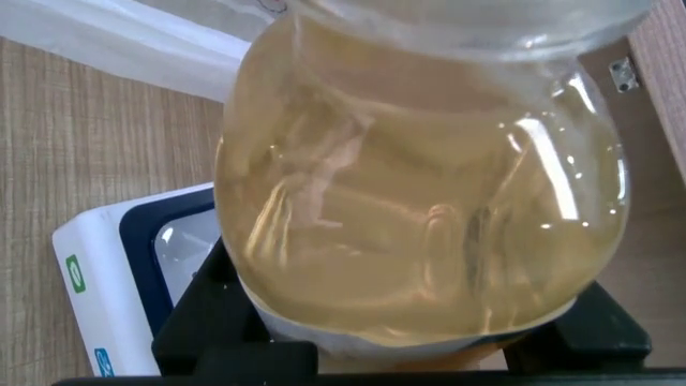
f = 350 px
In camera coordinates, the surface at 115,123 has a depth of 22.1 cm.
